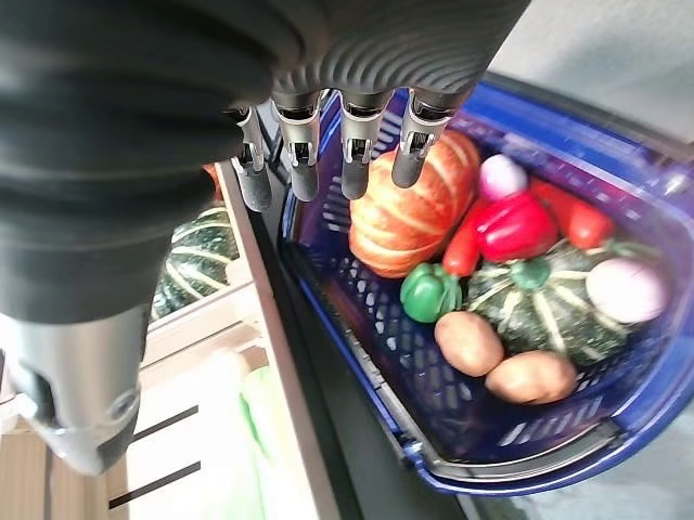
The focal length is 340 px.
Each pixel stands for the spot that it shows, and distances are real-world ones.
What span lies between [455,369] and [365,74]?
43.6 cm

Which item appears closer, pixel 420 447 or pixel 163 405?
pixel 420 447

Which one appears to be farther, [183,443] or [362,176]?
[183,443]

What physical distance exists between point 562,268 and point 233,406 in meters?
0.471

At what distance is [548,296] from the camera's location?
1.377 ft

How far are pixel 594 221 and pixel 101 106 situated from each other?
46.2 centimetres

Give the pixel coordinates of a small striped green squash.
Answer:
[543,310]

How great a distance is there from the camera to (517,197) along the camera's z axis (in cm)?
41.7

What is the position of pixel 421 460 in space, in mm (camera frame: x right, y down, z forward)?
(90, 185, 344)

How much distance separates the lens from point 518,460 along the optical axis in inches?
11.86

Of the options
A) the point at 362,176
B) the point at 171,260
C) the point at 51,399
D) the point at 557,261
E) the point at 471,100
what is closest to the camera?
the point at 51,399

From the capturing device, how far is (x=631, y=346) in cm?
35.6

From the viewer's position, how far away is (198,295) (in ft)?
1.603

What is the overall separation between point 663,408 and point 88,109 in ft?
1.108

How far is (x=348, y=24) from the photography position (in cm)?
6.3

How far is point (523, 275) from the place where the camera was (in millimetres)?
435

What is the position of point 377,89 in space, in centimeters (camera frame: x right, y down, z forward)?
(1.2, -4.9, 9.0)

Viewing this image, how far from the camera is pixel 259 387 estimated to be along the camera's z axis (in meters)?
0.467
